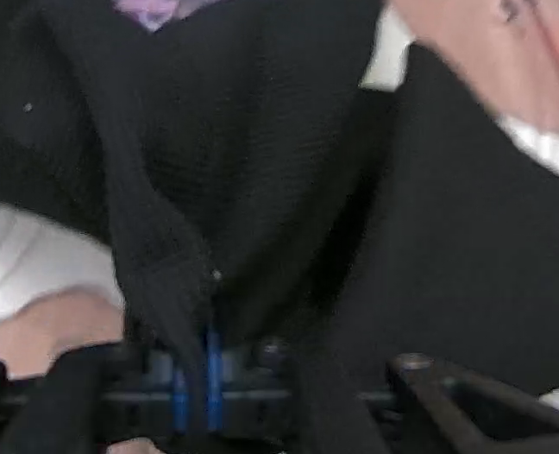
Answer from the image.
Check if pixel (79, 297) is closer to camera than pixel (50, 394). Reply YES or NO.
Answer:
NO.
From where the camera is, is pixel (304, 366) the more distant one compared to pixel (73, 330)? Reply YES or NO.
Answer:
NO.
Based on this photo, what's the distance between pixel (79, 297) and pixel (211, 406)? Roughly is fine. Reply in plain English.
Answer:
~6 inches
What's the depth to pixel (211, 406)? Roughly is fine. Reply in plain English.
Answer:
Pixel (211, 406) sits about 4 inches away.
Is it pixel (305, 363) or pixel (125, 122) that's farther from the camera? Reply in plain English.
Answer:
I think pixel (125, 122).
